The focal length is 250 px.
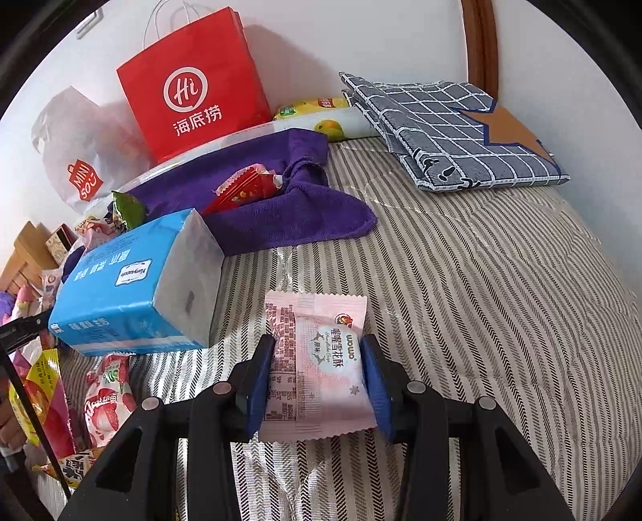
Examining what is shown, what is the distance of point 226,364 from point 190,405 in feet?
0.203

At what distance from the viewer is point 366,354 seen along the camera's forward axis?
10.2 cm

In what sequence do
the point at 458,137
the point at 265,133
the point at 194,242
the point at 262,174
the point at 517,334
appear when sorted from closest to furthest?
the point at 517,334 < the point at 194,242 < the point at 262,174 < the point at 458,137 < the point at 265,133

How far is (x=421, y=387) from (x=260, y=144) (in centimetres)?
33.9

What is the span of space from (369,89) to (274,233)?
25.0 centimetres

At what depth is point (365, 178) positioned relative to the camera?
23.9 cm

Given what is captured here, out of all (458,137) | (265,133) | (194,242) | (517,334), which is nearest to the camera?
(517,334)

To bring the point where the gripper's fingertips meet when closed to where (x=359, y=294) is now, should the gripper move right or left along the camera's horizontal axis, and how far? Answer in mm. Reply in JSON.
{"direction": "right", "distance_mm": 25}

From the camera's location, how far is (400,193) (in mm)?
211

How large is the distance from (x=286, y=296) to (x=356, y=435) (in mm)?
78

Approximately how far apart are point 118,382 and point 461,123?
455 millimetres

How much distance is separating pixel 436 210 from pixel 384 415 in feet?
0.570

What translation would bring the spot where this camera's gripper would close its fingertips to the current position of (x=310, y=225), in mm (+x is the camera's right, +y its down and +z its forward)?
(-6, -75, 48)

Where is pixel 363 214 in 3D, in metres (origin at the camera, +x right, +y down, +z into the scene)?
(0.035, -0.049, 0.181)

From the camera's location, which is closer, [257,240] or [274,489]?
[274,489]

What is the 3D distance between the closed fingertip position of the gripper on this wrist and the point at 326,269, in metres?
0.056

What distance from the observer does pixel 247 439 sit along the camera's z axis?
6.3cm

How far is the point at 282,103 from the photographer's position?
400mm

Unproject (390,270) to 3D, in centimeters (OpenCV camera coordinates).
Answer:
(4.8, -0.5, 15.5)

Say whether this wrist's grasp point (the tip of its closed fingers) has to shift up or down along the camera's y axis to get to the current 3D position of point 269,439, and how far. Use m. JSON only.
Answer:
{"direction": "down", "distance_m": 0.028}

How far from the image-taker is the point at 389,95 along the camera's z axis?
30.4 centimetres

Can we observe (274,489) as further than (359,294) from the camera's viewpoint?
No

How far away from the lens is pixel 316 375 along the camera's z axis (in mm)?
96

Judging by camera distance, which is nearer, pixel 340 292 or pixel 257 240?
pixel 340 292

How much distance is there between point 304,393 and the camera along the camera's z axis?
9.3 centimetres

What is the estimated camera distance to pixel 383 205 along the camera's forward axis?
202 mm

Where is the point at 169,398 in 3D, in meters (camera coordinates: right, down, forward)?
(-0.090, 0.074, 0.119)
